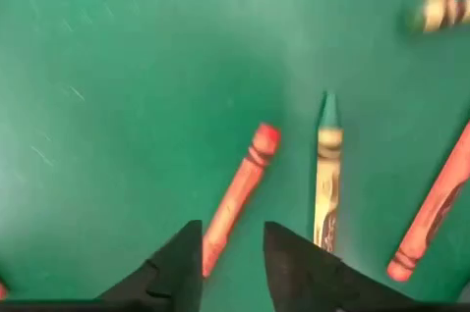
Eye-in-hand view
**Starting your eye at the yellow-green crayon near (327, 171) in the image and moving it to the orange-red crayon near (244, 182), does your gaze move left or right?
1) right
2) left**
2

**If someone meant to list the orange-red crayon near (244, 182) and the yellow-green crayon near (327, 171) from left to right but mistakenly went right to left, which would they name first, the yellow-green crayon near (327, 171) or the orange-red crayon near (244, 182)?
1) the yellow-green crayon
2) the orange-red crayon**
1

